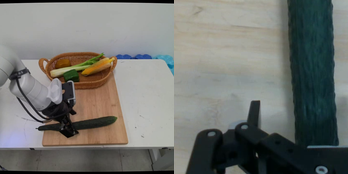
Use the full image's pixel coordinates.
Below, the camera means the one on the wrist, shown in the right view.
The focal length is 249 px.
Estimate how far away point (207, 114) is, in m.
0.231
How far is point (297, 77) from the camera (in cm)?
21.1
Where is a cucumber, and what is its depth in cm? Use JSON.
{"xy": [313, 61], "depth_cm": 20.6}
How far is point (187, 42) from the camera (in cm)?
24.2
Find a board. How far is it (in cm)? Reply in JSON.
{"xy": [203, 41], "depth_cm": 24.2}
